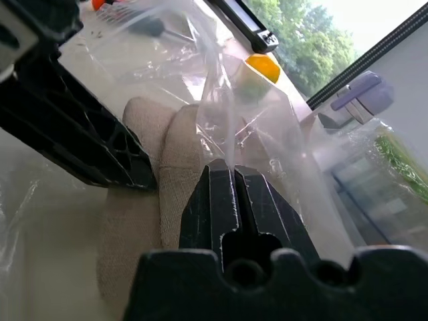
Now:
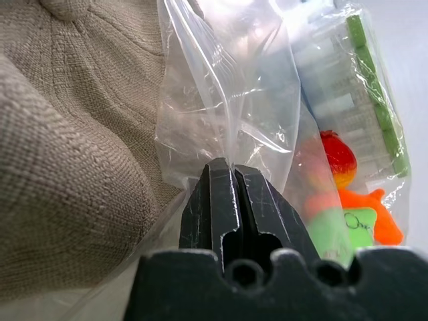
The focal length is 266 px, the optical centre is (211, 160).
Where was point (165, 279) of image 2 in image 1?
on the gripper
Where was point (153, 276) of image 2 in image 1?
on the gripper
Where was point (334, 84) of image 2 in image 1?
[379, 191]
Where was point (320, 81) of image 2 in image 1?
[366, 190]
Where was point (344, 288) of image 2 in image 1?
on the gripper
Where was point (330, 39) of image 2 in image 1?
[364, 158]
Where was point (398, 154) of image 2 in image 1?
out of view
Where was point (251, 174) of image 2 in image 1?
on the gripper
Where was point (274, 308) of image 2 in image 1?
on the gripper
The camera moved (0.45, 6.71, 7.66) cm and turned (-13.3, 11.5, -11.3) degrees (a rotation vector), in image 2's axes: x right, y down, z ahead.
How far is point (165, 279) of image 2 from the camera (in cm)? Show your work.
In image 1: it moves with the camera, so can't triangulate
Estimated depth ≈ 5.4 cm
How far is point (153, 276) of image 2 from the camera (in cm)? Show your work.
In image 1: it moves with the camera, so can't triangulate
Estimated depth ≈ 5.4 cm
